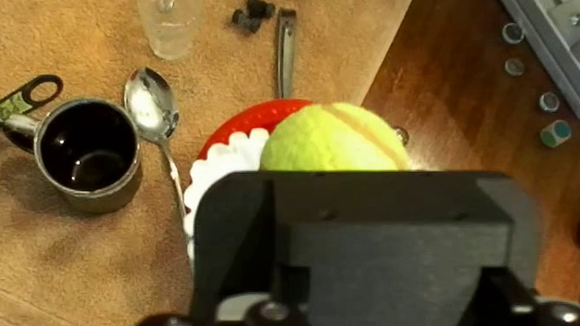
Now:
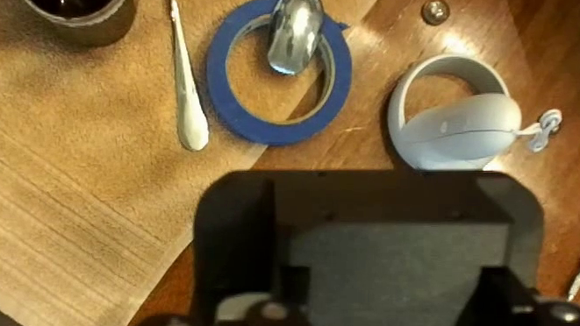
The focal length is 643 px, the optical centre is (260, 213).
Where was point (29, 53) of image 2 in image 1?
[48, 228]
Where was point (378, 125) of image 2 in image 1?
hidden
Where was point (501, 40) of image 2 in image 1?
[457, 152]
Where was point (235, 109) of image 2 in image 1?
hidden
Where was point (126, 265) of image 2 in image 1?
out of view
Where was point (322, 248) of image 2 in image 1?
moved
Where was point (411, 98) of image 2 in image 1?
hidden
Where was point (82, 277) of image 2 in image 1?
out of view
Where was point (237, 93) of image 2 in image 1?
hidden
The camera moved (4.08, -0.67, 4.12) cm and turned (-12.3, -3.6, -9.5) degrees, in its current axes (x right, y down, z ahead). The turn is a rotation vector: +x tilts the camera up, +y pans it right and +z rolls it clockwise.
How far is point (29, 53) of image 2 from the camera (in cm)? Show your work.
In image 1: (48, 228)
Lens distortion: small
Without the rotation = (48, 228) rotated by (12.3, 3.6, 9.5) degrees = (99, 58)
Disparity in x = 99 - 29 = 70 px
Pixels from centre = 99 - 260 = -161 px
Depth = (focal length × move right - pixels from centre × move ahead) / disparity = (643 × 4.08 - (-161) × 4.12) / 70 = (2623.44 - (-663.32)) / 70 = 3286.76 / 70 = 47.0 cm
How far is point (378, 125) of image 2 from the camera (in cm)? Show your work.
In image 1: hidden, so can't triangulate
Estimated depth ≈ 50.4 cm
